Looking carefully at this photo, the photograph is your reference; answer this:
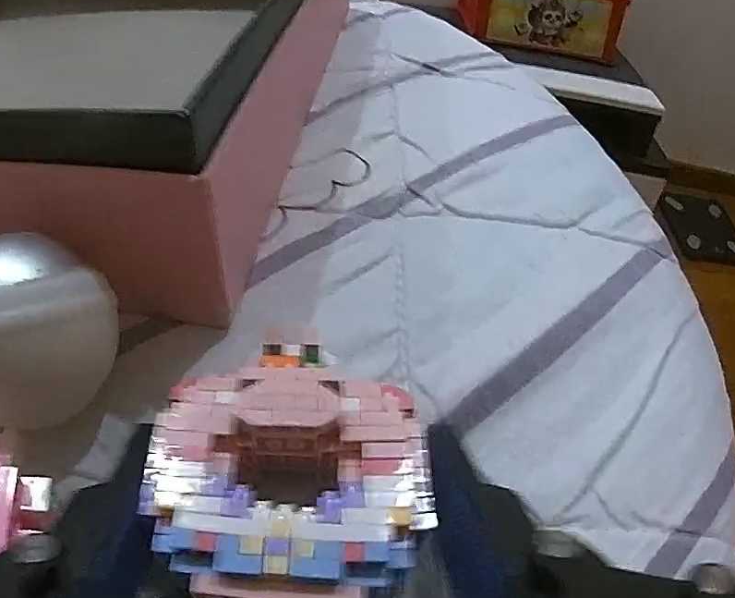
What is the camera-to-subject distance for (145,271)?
124 mm

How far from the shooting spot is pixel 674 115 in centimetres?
134.0

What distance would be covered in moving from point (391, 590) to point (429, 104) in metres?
0.177

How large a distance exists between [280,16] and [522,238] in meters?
0.096

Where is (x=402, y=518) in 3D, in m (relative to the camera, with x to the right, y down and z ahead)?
(0.006, 0.036, 0.090)

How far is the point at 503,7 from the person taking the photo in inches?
37.94

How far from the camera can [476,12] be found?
3.248 feet

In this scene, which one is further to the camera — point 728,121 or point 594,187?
point 728,121

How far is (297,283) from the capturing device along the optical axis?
14.7cm

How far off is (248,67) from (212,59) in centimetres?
12.4

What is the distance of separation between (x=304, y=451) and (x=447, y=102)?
16.5cm

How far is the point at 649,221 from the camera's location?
0.183 meters

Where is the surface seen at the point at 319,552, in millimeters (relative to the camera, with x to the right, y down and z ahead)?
(-7, 40, 84)

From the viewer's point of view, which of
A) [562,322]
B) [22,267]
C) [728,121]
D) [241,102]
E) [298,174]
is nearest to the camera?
[22,267]

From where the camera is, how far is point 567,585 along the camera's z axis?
69 mm

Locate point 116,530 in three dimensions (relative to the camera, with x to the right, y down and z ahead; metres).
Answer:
(-0.038, 0.036, 0.077)

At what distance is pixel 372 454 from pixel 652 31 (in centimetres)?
145.8

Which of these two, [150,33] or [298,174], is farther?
[150,33]

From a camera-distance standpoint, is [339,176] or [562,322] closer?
[562,322]

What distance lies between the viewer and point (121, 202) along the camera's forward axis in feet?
0.362

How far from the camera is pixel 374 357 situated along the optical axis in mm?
133

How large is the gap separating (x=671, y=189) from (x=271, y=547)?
1658mm

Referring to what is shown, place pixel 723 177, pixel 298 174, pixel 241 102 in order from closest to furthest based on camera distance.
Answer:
pixel 241 102
pixel 298 174
pixel 723 177
